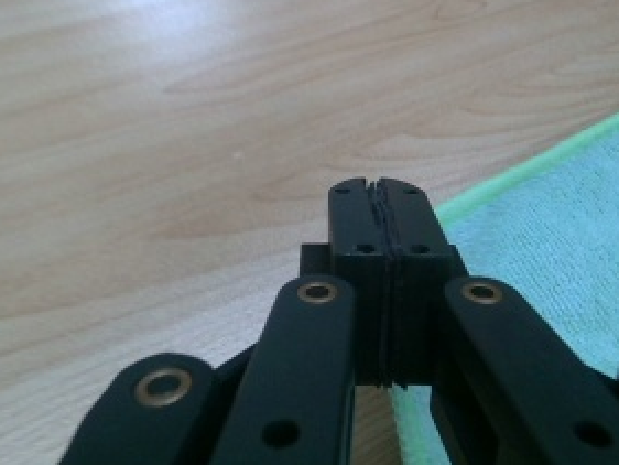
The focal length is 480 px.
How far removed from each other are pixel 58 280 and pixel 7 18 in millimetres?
114

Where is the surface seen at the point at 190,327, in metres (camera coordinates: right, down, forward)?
(-0.033, 0.027, 0.137)

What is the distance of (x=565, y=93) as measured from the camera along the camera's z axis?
0.20 m

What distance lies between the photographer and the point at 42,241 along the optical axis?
0.477ft

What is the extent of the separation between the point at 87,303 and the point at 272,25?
5.19 inches

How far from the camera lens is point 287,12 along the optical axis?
20.5cm

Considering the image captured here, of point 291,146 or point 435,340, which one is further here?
point 291,146

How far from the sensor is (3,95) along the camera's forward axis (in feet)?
0.56

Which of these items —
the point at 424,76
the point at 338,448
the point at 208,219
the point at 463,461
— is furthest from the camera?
the point at 424,76

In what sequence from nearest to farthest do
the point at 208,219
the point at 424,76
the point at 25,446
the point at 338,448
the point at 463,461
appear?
1. the point at 338,448
2. the point at 463,461
3. the point at 25,446
4. the point at 208,219
5. the point at 424,76

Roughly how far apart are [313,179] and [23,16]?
130 mm

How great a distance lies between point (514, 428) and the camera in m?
0.05

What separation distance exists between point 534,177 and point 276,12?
127 mm

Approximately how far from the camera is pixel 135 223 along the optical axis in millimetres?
151

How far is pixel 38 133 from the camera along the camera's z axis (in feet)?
0.54

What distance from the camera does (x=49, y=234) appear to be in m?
0.15

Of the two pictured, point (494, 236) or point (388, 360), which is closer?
point (388, 360)

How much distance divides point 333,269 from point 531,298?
0.304 feet

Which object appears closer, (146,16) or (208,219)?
(208,219)

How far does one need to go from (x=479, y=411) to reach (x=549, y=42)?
205 millimetres

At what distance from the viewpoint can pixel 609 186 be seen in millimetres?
176

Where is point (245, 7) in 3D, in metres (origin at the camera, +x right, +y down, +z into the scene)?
(-0.027, -0.096, 0.204)

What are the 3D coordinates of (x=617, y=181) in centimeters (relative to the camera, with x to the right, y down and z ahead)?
(12.1, -2.0, 17.8)
